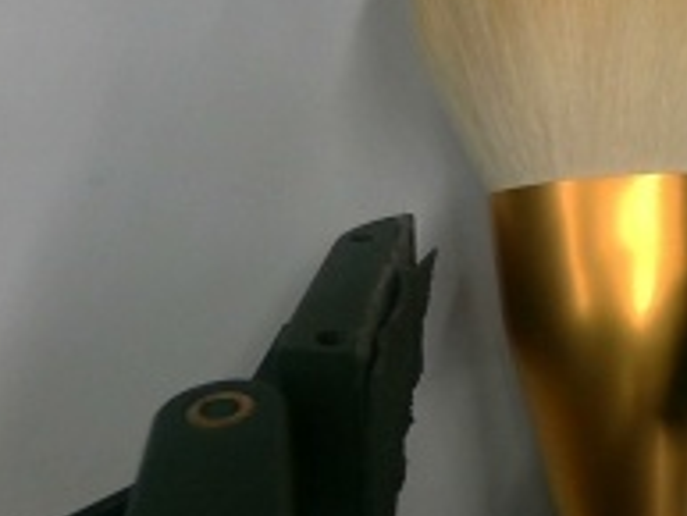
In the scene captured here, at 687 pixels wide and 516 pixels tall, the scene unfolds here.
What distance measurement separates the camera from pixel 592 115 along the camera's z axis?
85 mm

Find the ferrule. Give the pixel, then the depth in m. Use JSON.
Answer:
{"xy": [603, 332], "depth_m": 0.089}

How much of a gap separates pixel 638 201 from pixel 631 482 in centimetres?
3.4

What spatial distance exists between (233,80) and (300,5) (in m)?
0.016

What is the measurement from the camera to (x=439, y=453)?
0.376 ft

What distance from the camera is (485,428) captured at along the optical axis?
0.373ft

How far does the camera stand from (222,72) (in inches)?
4.88

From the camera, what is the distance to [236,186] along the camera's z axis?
0.402 feet

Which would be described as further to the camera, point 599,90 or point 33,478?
point 33,478

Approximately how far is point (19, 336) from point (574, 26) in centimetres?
9.3

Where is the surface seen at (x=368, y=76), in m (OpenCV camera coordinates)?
(0.004, -0.028, 0.120)

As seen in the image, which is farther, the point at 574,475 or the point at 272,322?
the point at 272,322

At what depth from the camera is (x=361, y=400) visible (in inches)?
2.72

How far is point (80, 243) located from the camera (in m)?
0.127

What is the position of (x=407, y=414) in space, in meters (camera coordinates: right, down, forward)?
(0.008, 0.018, 0.089)

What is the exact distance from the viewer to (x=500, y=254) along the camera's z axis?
0.314 feet

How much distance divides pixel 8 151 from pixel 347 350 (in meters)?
0.082

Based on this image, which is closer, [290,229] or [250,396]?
[250,396]
